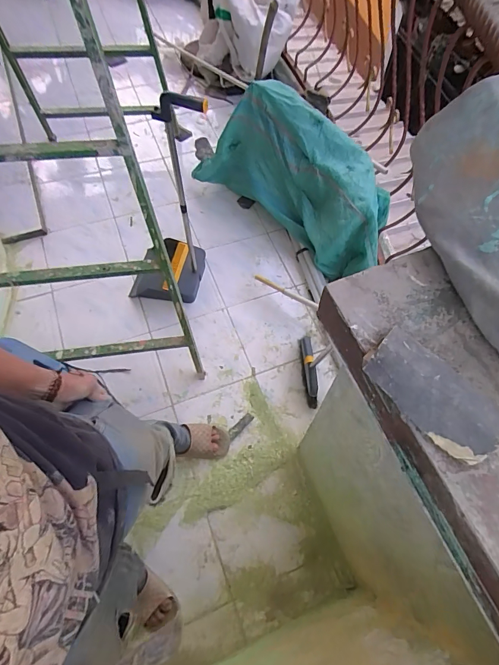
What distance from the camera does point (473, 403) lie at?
0.357 metres

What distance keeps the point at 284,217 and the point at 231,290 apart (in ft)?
1.344

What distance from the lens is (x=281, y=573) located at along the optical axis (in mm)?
1076

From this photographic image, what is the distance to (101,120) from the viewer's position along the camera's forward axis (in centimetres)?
189.1

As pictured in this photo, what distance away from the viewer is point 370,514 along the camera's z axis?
0.724m

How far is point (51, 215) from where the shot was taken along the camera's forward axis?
176.9cm

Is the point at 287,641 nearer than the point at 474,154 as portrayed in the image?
No

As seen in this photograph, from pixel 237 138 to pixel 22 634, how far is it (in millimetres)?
1695

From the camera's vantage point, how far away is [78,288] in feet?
5.094

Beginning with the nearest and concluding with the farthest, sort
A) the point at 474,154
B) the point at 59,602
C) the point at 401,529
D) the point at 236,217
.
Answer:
the point at 59,602, the point at 474,154, the point at 401,529, the point at 236,217

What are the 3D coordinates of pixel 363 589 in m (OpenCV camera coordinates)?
(0.304, 0.685, 0.987)

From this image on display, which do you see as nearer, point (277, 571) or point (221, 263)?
point (277, 571)

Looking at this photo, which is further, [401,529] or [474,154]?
[401,529]

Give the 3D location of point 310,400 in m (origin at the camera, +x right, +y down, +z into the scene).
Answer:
(0.211, 0.232, 1.272)

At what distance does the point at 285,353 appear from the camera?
4.564 ft

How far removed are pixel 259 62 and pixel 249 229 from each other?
2.694 feet

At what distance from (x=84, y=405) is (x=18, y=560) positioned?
352 millimetres

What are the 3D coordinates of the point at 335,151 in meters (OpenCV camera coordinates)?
(0.341, -0.712, 1.471)

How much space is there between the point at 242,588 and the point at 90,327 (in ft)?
3.485

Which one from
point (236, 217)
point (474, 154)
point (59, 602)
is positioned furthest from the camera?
point (236, 217)

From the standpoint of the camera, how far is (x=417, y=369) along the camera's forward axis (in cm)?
37.5

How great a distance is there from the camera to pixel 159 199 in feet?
5.876

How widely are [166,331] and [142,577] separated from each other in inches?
30.48
